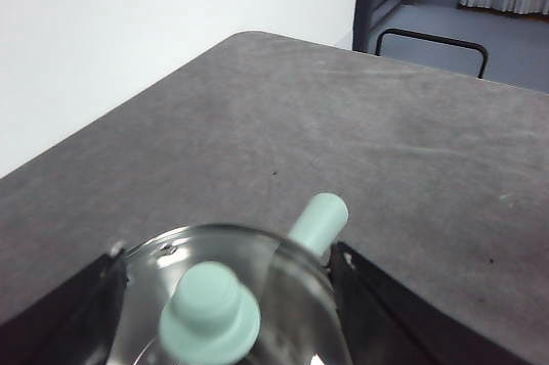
how far should the hand go to the side and up or down to be in front of the lid at pixel (x=225, y=310) 0.2 cm to the left and 7.9 cm down
How far past the fingertips, in the pointing direction, is the lid at pixel (x=225, y=310)? roughly 7.5 cm
